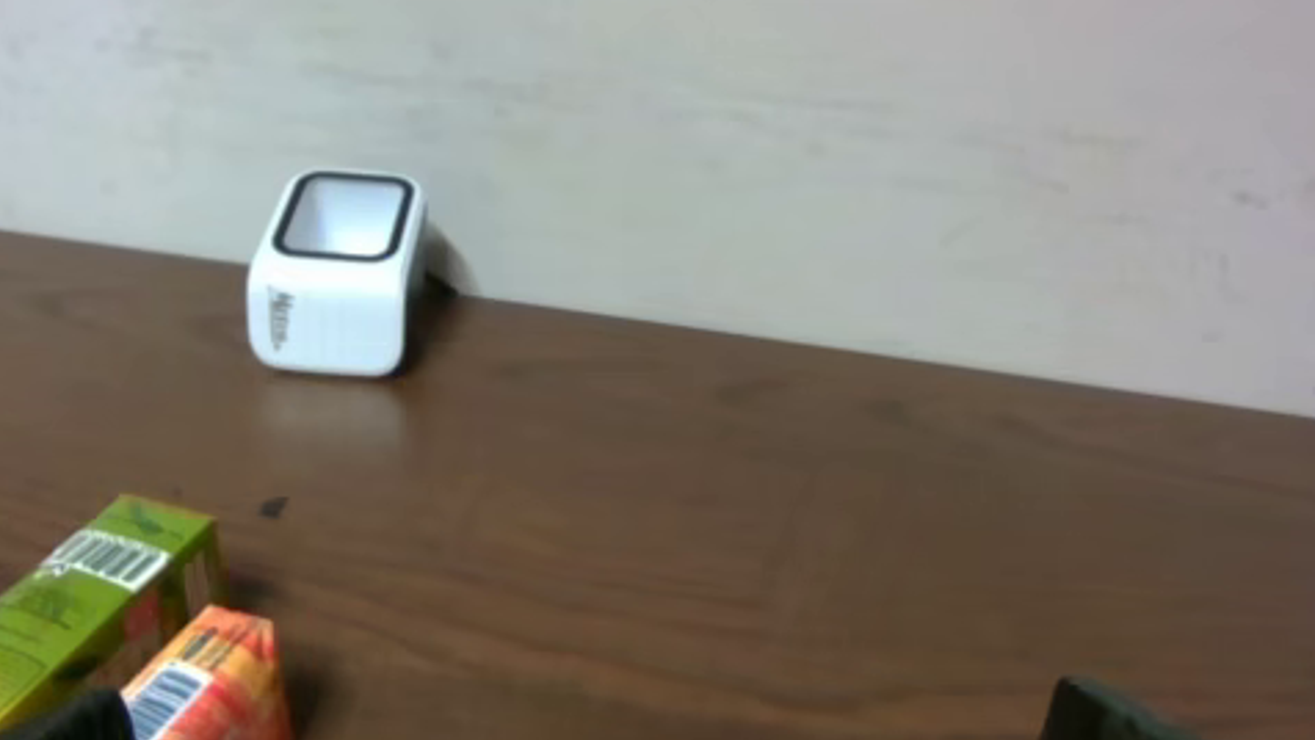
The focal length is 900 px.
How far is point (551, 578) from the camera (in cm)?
37.2
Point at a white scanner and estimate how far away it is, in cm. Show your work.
Pixel: (335, 277)
Edges: (251, 265), (419, 279)
Apparent span = √((419 − 251)² + (279 − 265)²) = 169 px
Real span ≈ 9.1 cm
Depth = focal length × real span / apparent span = 900 × 9.1 / 169 = 48.5 cm
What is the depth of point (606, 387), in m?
0.520
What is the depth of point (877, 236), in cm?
55.6
